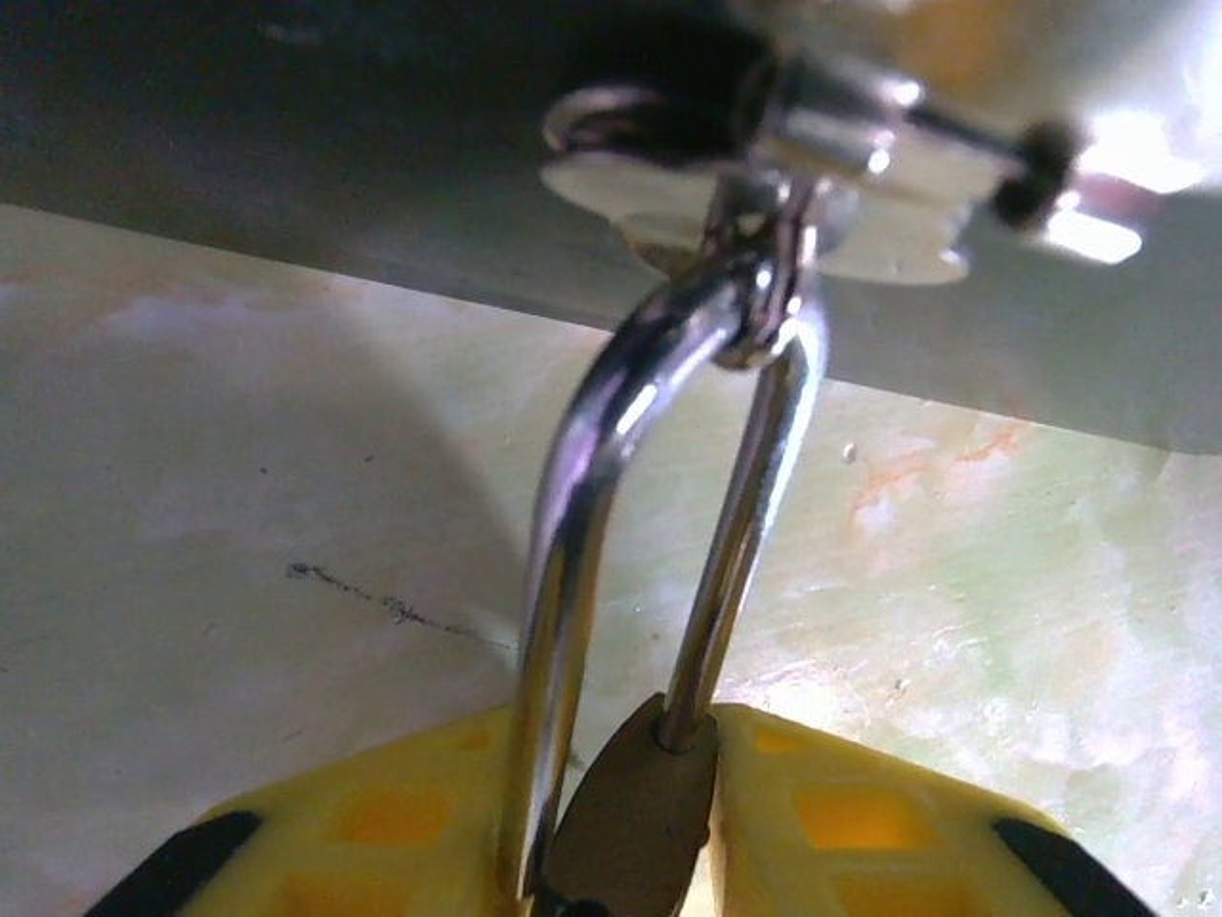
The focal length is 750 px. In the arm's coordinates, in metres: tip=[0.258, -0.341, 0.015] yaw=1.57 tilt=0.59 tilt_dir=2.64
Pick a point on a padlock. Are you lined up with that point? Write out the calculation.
Padlock: at (631, 837)
Where the gripper would land: (619, 692)
Gap right in the image ≈ -0.007 m
Gap up in the image ≈ -0.006 m
Image right, in the arm's axes = (cos(yaw), sin(yaw)) = (cos(1.57), sin(1.57)) = (0.001, 1.000)
Image up, in the arm's axes = (-sin(yaw), cos(yaw)) = (-1.000, 0.001)
Move = gap right · image right + gap up · image up = -0.007 · (0.001, 1.000) + (-0.006) · (-1.000, 0.001) = (0.006, -0.007) m
Target = tip + move = (0.258, -0.341) + (0.006, -0.007) = (0.264, -0.348) m
Distance to move = √(0.006² + (-0.007)²) = 0.009 m
Lined up (within 0.02 m)? 0.009 < 0.02, so yes
